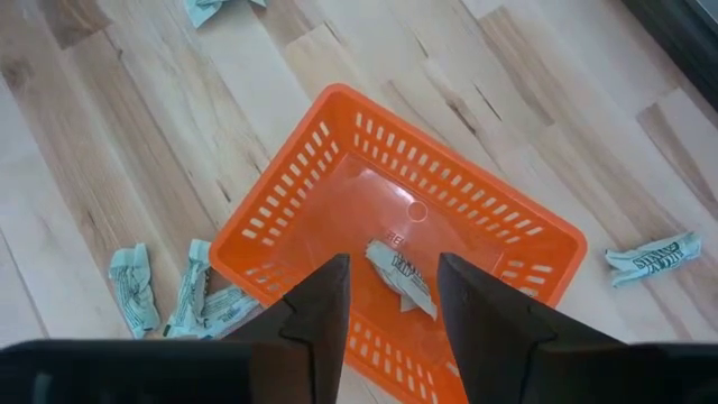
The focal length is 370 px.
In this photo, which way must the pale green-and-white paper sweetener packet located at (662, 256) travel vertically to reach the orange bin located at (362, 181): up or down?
Up.
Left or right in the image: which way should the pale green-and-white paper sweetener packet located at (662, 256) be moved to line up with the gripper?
Left.
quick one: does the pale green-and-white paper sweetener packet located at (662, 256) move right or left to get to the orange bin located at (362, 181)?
Left.
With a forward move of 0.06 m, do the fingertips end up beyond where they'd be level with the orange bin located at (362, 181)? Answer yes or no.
No.
